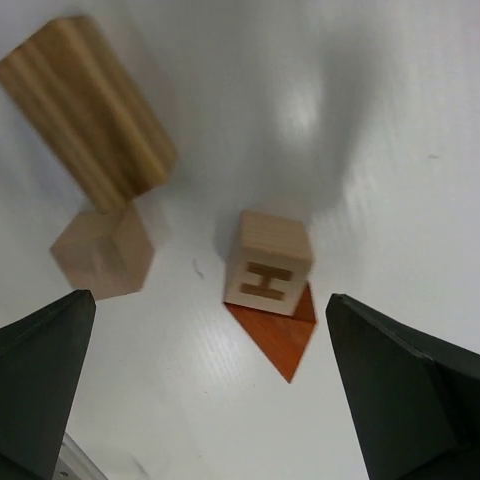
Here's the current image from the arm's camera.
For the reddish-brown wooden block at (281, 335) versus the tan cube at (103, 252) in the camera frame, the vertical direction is down.
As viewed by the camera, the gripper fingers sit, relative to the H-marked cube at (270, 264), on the left.
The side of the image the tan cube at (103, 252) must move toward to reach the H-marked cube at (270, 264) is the right.
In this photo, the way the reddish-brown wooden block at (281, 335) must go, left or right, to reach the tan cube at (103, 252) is left.
